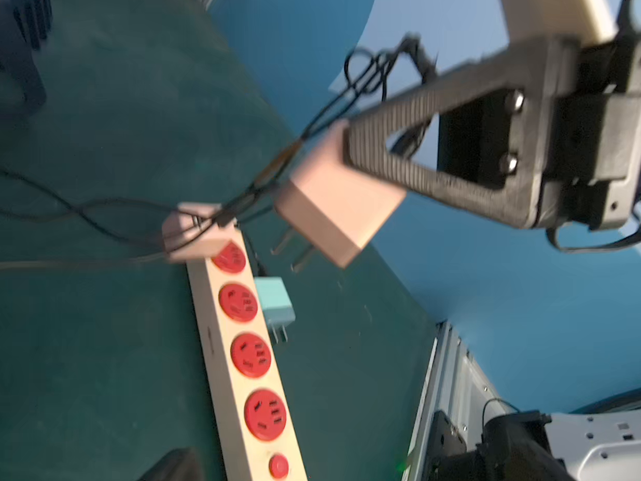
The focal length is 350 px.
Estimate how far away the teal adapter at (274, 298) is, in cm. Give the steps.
Real size ≈ 6.1 cm
Endpoints: (267, 276), (287, 339)
Apparent size = √((287 − 267)² + (339 − 276)²) = 66 px
Depth = focal length × real size / apparent size = 350 × 6.1 / 66 = 32.3 cm
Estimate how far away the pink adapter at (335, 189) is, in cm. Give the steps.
Real size ≈ 3.6 cm
Endpoints: (303, 160), (379, 228)
Apparent size = √((379 − 303)² + (228 − 160)²) = 102 px
Depth = focal length × real size / apparent size = 350 × 3.6 / 102 = 12.4 cm
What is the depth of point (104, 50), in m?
0.344
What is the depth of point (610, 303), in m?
0.550
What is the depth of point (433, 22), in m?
0.484
